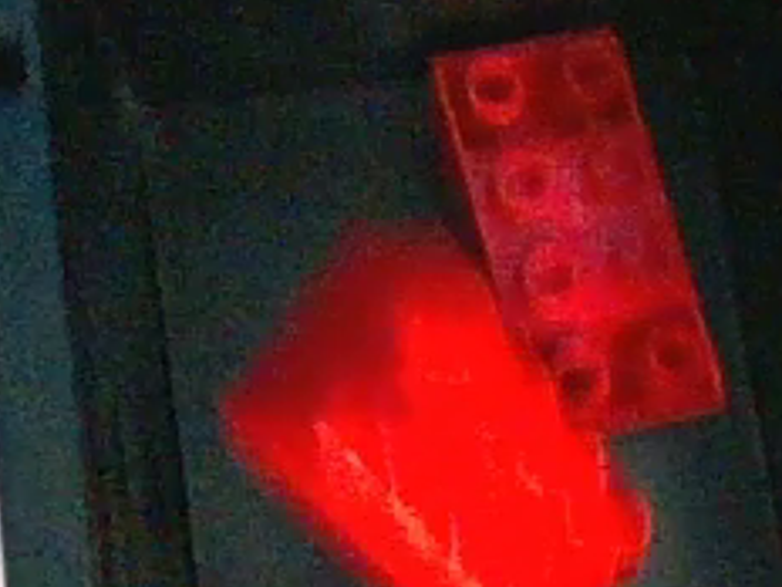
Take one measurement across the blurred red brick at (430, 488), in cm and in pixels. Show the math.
True size ≈ 4.0 cm
Opposite edges: (355, 568), (541, 373)
Size in pixels = √((541 − 355)² + (568 − 373)²) = 269 px
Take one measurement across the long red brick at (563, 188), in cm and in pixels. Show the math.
True size ≈ 6.4 cm
Opposite edges: (517, 44), (641, 426)
Size in pixels = √((641 − 517)² + (426 − 44)²) = 402 px
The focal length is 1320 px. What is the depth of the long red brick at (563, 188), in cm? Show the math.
Distance from the camera = focal length × true size / size in pixels = 1320 × 6.4 / 402 = 21.0 cm
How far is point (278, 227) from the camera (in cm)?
22.1
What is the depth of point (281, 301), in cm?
21.9
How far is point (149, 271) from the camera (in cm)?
21.0
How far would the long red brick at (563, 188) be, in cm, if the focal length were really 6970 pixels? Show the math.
Distance from the camera = focal length × true size / size in pixels = 6970 × 6.4 / 402 = 111.0 cm
